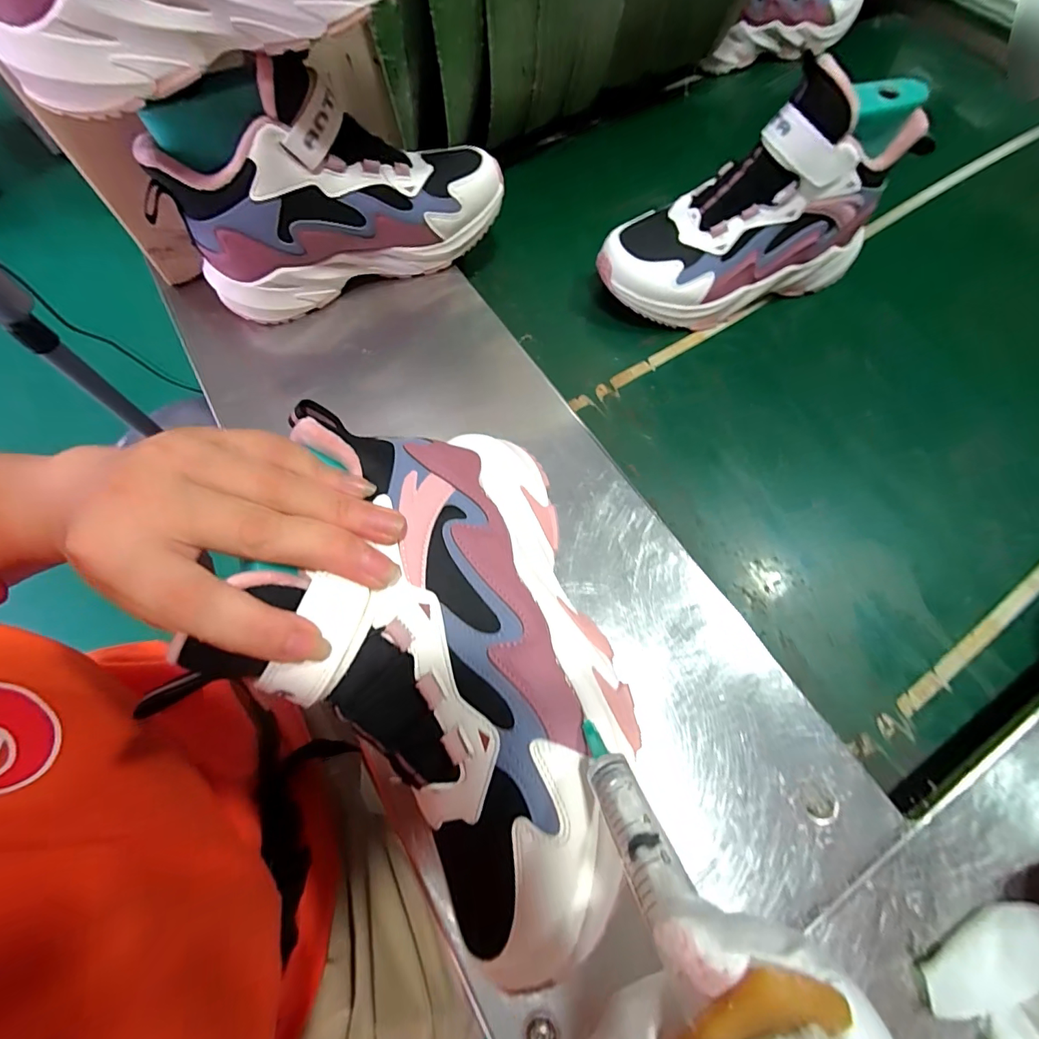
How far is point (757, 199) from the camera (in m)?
0.346
